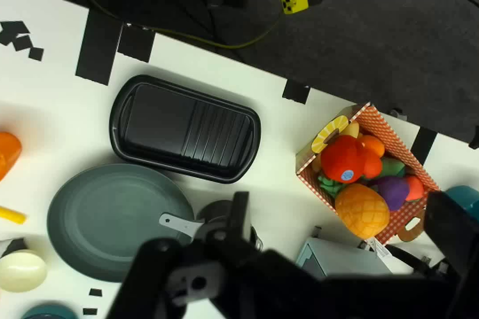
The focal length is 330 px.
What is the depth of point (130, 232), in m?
0.644
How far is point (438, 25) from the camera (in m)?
1.573
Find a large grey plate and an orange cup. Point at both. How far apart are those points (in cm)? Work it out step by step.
Large grey plate: pixel (110, 203), depth ≈ 61.3 cm
Orange cup: pixel (4, 144), depth ≈ 50.7 cm
Gap in the image plane ≈ 15.4 cm
Depth gap = 61.3 − 50.7 = 10.6 cm
Straight-line distance = √(gap in the image plane² + depth gap²) = √(15.4² + 10.6²) = 18.7 cm
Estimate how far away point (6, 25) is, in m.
0.489
